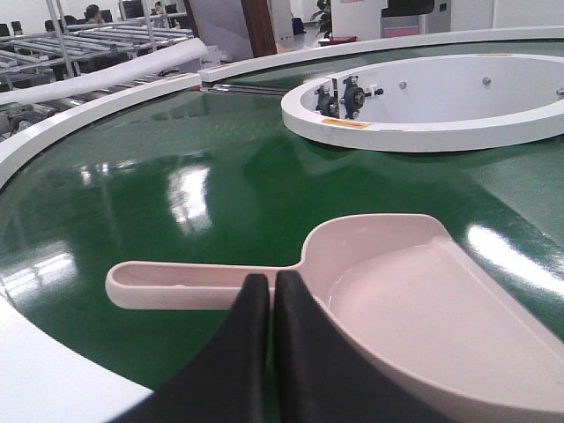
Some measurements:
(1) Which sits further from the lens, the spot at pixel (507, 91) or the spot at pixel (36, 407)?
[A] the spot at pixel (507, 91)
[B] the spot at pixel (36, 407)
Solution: [A]
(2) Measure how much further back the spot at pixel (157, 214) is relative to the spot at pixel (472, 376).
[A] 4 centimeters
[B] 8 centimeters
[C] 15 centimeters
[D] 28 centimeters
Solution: [D]
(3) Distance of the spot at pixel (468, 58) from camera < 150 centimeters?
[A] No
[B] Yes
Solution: [B]
